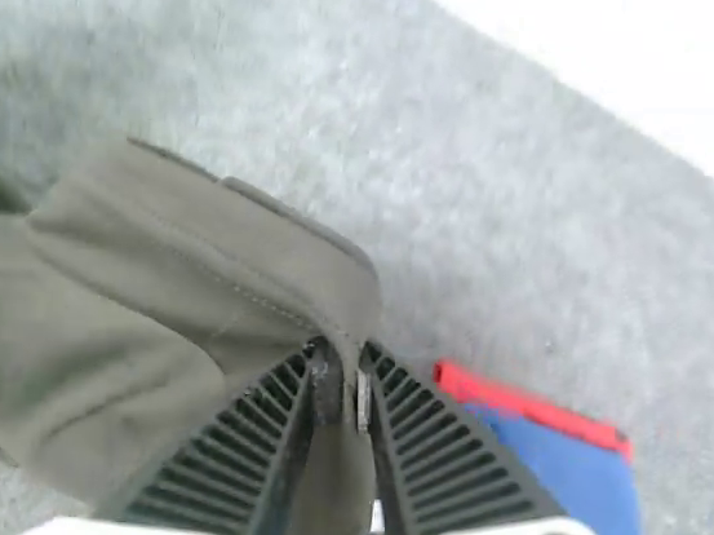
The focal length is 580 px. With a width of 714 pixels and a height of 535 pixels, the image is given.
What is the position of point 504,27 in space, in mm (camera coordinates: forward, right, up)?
(432, 111, 180)

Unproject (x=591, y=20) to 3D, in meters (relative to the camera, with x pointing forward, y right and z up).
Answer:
(0.409, 0.169, 0.177)

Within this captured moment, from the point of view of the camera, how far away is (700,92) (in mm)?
424

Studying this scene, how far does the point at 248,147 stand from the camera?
345 mm

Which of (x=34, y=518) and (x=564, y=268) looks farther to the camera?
(x=564, y=268)

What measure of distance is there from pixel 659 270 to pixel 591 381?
4.37 inches

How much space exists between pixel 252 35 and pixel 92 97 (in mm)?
104

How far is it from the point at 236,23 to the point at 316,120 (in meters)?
0.077

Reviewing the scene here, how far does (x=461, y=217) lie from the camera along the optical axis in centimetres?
37.9

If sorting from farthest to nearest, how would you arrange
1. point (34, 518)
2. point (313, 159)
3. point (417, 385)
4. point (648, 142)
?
point (648, 142), point (313, 159), point (34, 518), point (417, 385)

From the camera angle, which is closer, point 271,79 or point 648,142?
point 271,79

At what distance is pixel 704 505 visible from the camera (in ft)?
1.241

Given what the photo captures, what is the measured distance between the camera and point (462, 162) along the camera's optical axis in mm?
392

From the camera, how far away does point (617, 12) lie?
1.305ft

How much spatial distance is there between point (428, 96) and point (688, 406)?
28.2 centimetres

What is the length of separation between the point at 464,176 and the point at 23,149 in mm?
256

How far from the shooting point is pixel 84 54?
329 millimetres

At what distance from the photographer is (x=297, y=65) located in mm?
372

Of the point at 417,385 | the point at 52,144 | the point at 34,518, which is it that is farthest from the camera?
the point at 52,144

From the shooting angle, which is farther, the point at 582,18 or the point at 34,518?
the point at 582,18

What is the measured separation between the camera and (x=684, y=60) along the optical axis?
1.339ft

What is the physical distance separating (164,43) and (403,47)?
6.18 inches

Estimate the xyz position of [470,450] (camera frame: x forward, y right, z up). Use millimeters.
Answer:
(81, 16, -26)
